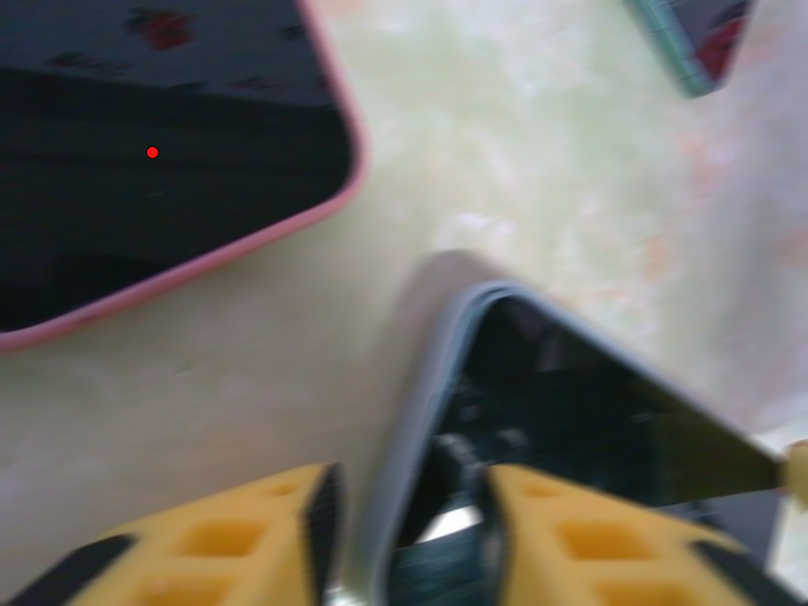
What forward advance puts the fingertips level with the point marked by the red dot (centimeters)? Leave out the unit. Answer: 0.6
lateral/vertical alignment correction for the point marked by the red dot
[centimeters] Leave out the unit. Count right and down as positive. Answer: -3.9, -5.6
